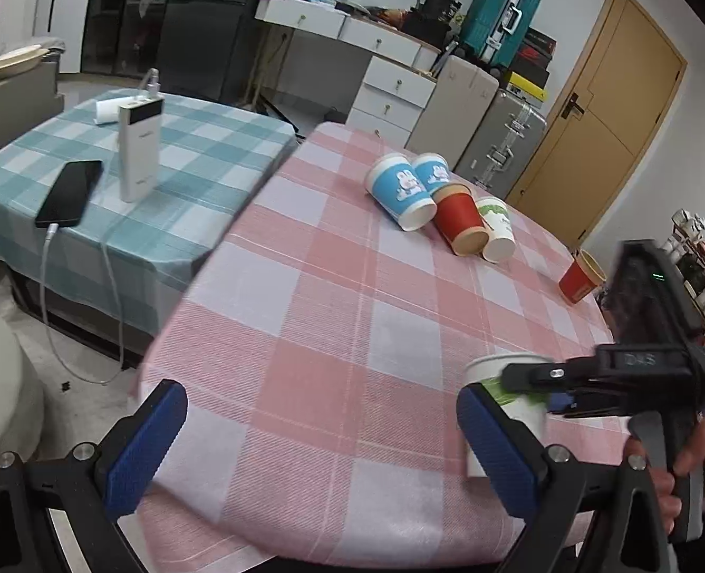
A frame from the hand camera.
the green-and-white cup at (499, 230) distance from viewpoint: 43 centimeters
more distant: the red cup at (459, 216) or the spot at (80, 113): the spot at (80, 113)
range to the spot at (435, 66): 140 centimeters
